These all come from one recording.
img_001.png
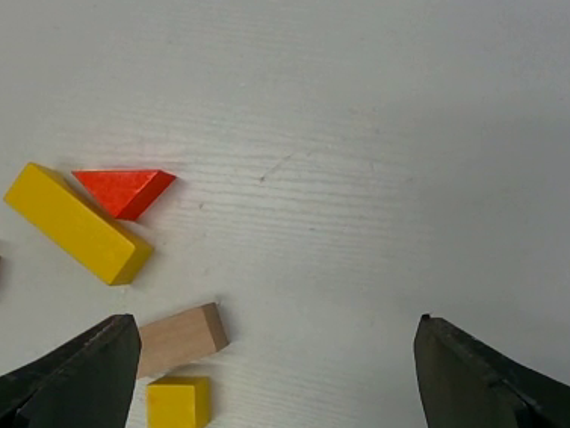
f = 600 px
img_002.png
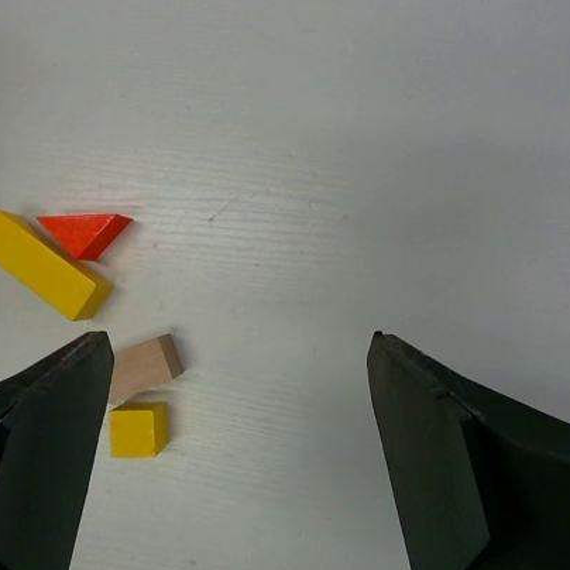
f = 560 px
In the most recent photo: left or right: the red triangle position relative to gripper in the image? Left.
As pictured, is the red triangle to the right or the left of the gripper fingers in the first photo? Left.
